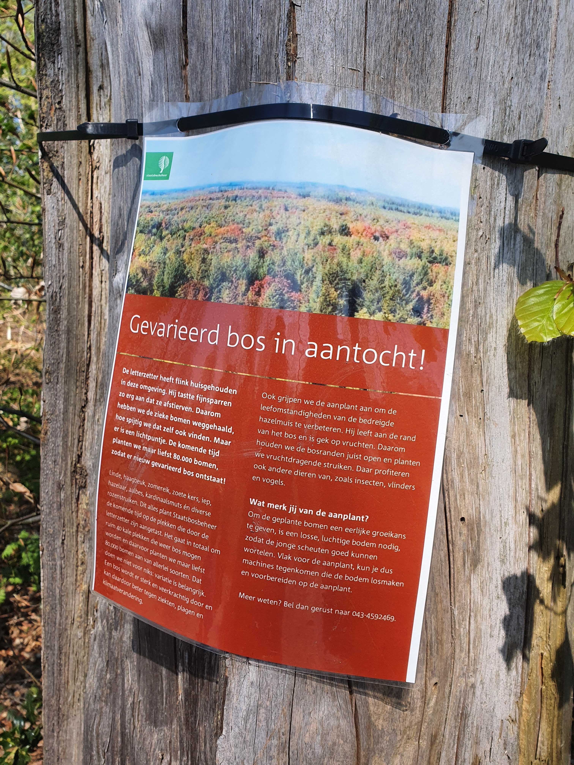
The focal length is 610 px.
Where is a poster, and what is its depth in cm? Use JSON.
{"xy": [284, 392], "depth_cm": 32.7}
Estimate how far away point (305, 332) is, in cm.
32.8
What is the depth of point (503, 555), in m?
0.349
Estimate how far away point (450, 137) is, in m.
0.335
